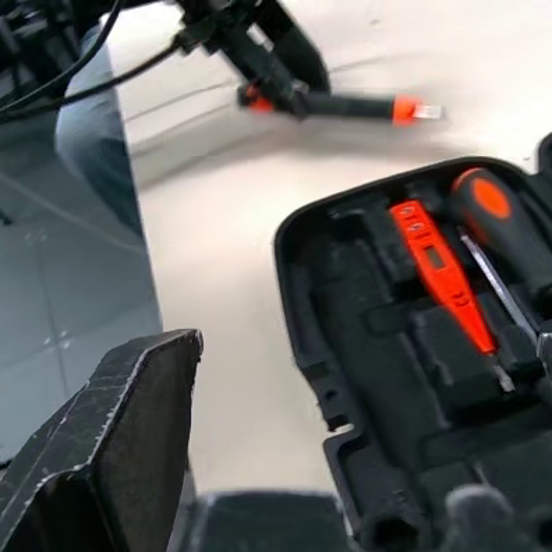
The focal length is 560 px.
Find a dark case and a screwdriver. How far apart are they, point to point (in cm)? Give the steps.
Dark case: pixel (420, 417), depth ≈ 23.2 cm
Screwdriver: pixel (442, 272), depth ≈ 26.2 cm
Gap in the image plane ≈ 6.5 cm
Depth gap = 26.2 − 23.2 = 3.0 cm
Total distance = √(gap in the image plane² + depth gap²) = √(6.5² + 3.0²) = 7.2 cm
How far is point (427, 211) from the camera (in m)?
0.29
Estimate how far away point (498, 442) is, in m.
0.21
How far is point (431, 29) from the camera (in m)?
0.47
